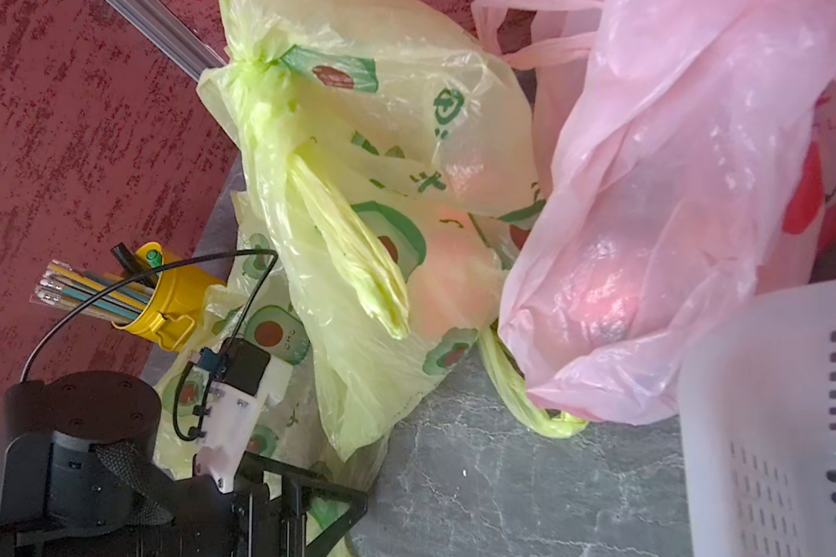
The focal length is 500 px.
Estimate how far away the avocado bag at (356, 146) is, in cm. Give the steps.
True size ≈ 14.1 cm
Edge pixels: (248, 187), (519, 87)
Size in pixels = √((519 − 248)² + (187 − 87)²) = 289 px
Distance = focal length × true size / size in pixels = 500 × 14.1 / 289 = 24.4 cm
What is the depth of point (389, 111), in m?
0.248
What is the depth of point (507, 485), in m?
0.336
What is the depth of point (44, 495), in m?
0.237
